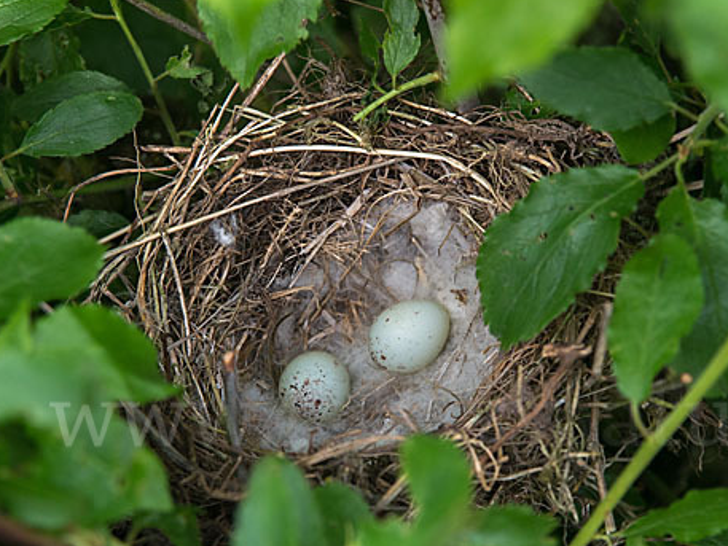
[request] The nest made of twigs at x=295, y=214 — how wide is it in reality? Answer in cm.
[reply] 10.5 cm
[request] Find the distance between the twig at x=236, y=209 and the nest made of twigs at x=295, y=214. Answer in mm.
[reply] 15 mm
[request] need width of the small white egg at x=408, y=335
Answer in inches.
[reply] 0.6 in
